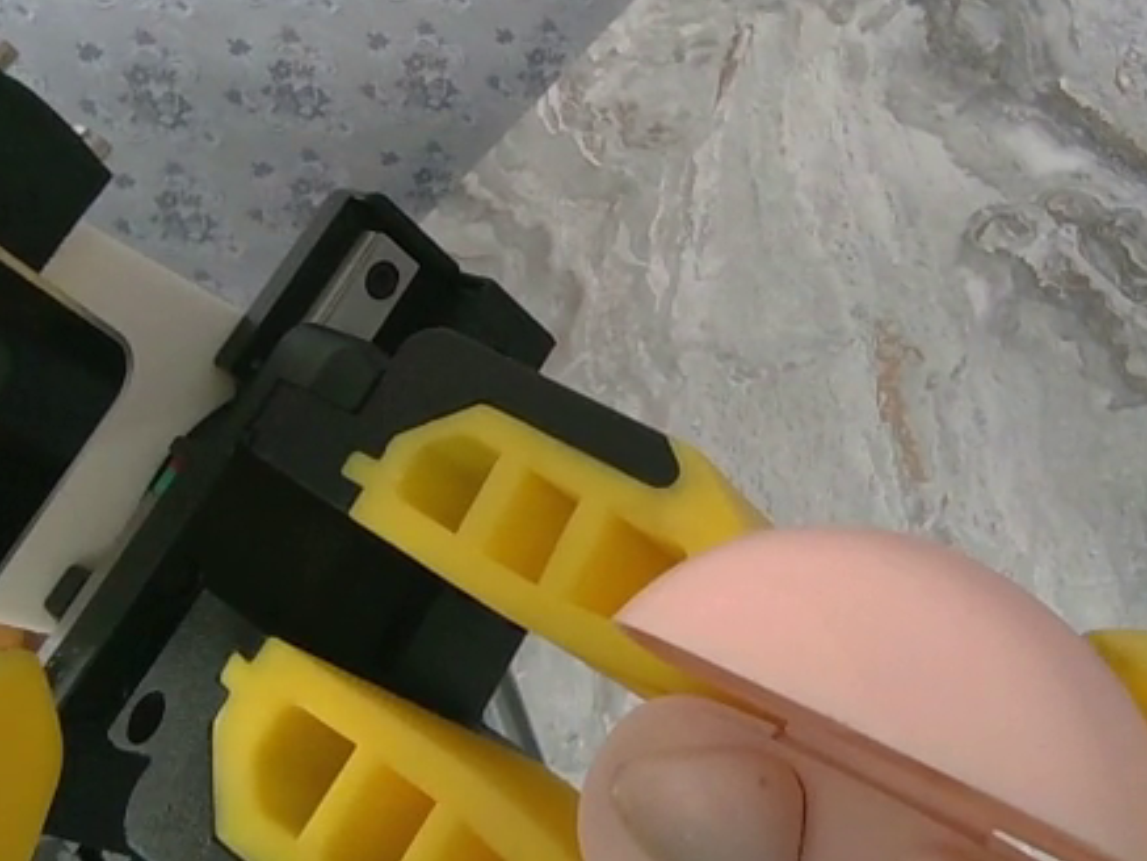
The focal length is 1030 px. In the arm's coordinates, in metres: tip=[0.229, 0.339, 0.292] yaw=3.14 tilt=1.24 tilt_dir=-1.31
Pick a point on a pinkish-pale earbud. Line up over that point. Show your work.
Pinkish-pale earbud: pixel (715, 817)
Where the gripper would land: (621, 715)
Offset right in the picture ≈ 0.015 m
Offset up in the picture ≈ -0.013 m
Picture right, in the arm's axes = (cos(yaw), sin(yaw)) = (cos(3.14), sin(3.14)) = (-1.000, 0.002)
Picture up, in the arm's axes = (-sin(yaw), cos(yaw)) = (-0.002, -1.000)
Move = offset right × picture right + offset up × picture up = 0.015 × (-1.000, 0.002) + (-0.013) × (-0.002, -1.000) = (-0.015, 0.013) m
Goal = tip + move = (0.229, 0.339) + (-0.015, 0.013) = (0.214, 0.352) m
Distance to move = √((-0.015)² + 0.013²) = 0.01985 m
Lined up before moving (within 0.02 m)? 0.01985 < 0.02, so yes
